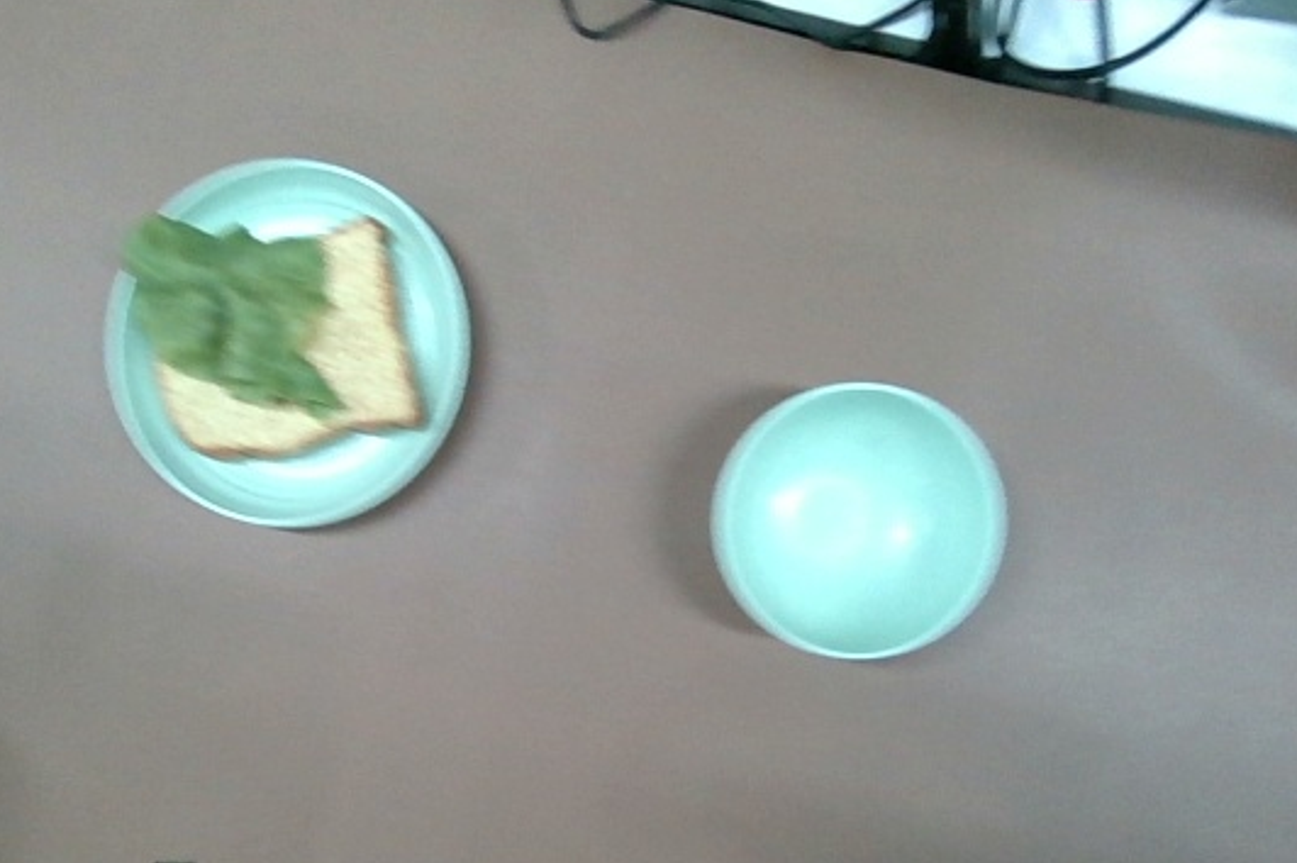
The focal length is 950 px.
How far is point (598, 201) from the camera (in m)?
0.523
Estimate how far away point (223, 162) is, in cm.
54.2
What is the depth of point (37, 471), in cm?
55.7
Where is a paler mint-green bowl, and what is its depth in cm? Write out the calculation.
Position in the image: (861, 520)
Opposite edges: (710, 521), (1008, 521)
Size in pixels = 1008 - 710 = 298 px
Actual size ~ 14.2 cm
Depth = focal length * actual size / size in pixels = 950 * 14.2 / 298 = 45.3 cm
